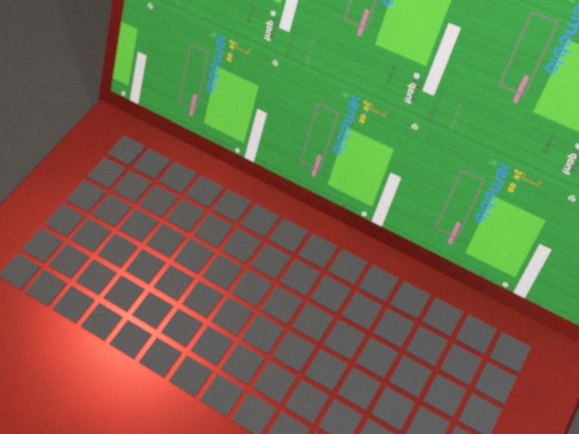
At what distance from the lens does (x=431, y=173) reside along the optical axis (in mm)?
389

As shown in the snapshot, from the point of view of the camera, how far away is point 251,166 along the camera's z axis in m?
0.440

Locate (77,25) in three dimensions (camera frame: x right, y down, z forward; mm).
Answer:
(-148, -133, 523)

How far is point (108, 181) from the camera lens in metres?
0.440

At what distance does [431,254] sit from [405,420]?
91 mm

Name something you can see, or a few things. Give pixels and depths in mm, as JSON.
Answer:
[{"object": "laptop", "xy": [305, 226], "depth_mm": 425}]

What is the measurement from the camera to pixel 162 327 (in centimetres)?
39.3

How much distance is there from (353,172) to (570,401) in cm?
16.1

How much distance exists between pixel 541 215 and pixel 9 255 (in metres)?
0.284

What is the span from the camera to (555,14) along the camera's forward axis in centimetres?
33.4

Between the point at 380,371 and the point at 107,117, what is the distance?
0.748ft

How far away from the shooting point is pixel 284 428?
365mm

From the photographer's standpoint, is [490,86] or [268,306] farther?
[268,306]

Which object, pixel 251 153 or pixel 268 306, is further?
pixel 251 153

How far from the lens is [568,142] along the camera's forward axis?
0.352 m

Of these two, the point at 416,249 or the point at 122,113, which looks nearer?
the point at 416,249

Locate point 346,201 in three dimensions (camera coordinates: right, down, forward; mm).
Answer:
(32, -9, 419)

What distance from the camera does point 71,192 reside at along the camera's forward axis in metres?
0.437
